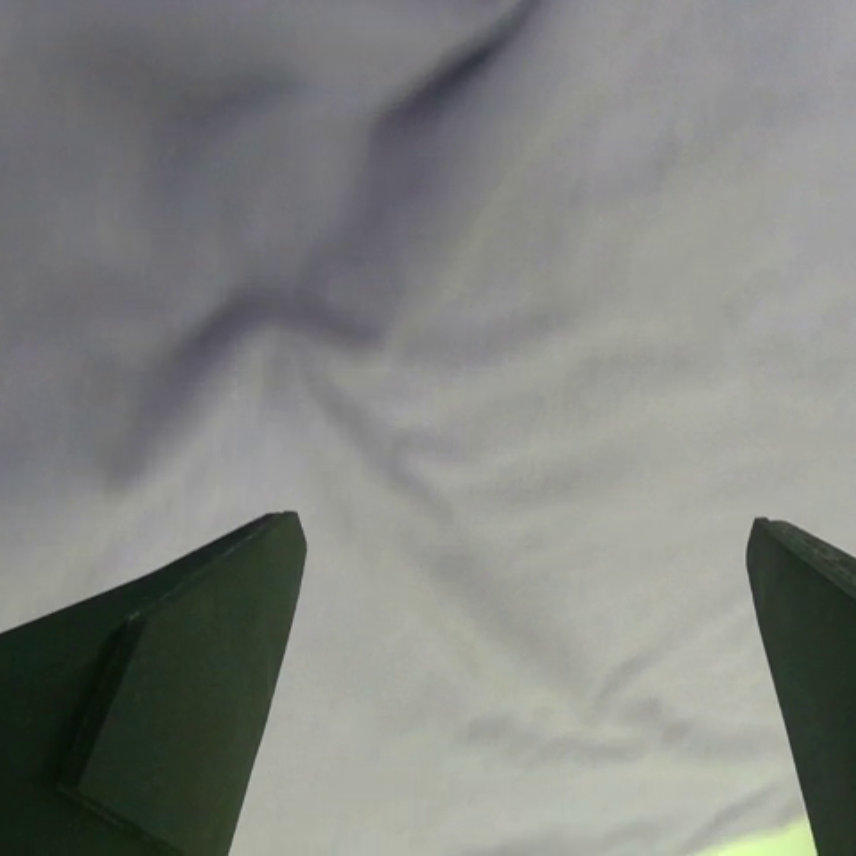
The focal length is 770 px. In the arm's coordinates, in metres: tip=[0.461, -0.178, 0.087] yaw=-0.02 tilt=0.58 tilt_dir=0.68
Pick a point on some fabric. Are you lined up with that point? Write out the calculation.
Fabric: pixel (550, 284)
Going straight down, the gripper lands at: (411, 389)
Gap right in the picture ~ 0.040 m
Gap up in the picture ~ 0.023 m
Picture right, in the arm's axes = (cos(yaw), sin(yaw)) = (cos(-0.02), sin(-0.02)) = (1.000, -0.020)
Picture up, in the arm's axes = (-sin(yaw), cos(yaw)) = (0.020, 1.000)
Move = gap right * picture right + gap up * picture up = 0.040 * (1.000, -0.020) + 0.023 * (0.020, 1.000) = (0.040, 0.022) m
Target = tip + move = (0.461, -0.178) + (0.040, 0.022) = (0.501, -0.156) m
Length of the move = sqrt(0.040**2 + 0.022**2) = 0.046 m
Lined up (within 0.02 m)? 0.046 >= 0.02, so no
